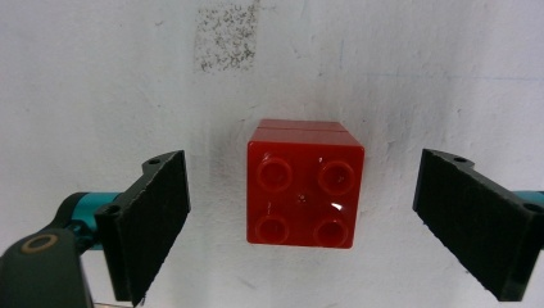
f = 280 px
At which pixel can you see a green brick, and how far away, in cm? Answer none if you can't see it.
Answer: none
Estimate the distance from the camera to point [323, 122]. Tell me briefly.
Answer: 11.0cm, roughly.
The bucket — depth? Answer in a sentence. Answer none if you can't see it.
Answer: none
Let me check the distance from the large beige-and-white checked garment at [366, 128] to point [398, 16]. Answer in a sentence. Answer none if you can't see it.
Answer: none
